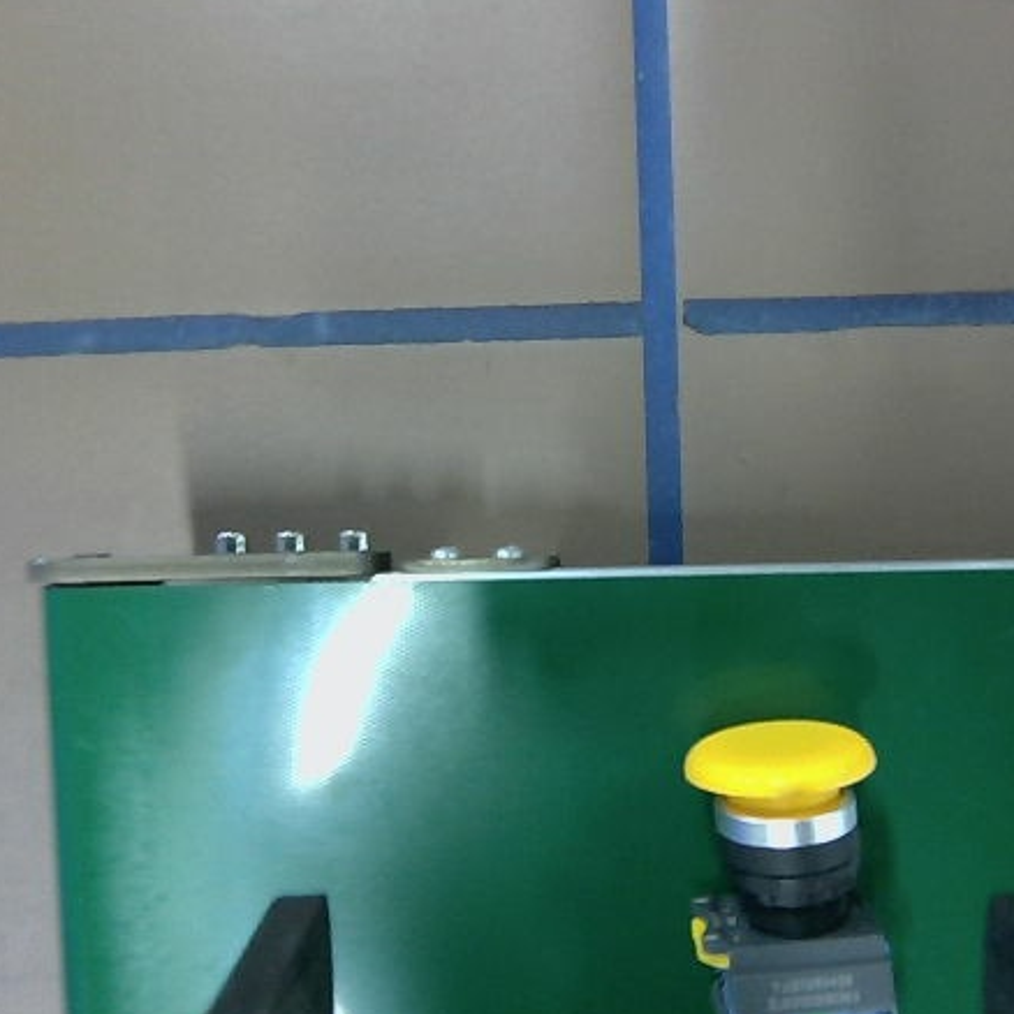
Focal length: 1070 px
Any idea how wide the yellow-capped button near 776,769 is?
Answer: approx. 21 mm
